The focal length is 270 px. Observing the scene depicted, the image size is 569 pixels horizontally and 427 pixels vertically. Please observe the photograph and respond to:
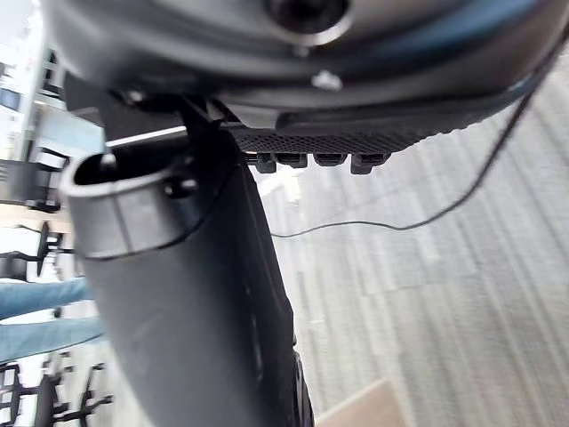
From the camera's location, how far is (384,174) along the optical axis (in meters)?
0.766

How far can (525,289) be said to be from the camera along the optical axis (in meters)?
0.513

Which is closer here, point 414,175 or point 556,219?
point 556,219

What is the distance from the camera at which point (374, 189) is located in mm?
784

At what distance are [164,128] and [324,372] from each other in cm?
93.9

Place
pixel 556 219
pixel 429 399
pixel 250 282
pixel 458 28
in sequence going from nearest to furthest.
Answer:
pixel 458 28 → pixel 250 282 → pixel 556 219 → pixel 429 399

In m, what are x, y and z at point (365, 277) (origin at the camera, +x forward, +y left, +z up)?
(0.774, -0.222, -0.170)

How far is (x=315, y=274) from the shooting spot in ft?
2.983

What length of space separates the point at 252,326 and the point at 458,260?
0.669m

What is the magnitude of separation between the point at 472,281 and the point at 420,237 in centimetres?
14.4

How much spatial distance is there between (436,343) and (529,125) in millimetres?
503

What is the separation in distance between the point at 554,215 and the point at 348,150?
628 mm

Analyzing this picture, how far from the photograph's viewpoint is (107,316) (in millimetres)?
53

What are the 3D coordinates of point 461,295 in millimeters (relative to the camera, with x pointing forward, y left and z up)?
(587, -379, -170)

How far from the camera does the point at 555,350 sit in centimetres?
47.1

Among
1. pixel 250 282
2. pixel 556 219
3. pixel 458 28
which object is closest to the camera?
pixel 458 28

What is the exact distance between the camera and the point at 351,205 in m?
0.837

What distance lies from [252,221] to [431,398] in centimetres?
75.7

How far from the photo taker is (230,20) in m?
0.037

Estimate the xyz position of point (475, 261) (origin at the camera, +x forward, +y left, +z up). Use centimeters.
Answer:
(57.8, -40.2, -9.2)

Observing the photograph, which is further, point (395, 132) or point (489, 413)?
point (489, 413)

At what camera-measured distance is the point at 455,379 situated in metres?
0.578

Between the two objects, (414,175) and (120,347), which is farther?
(414,175)
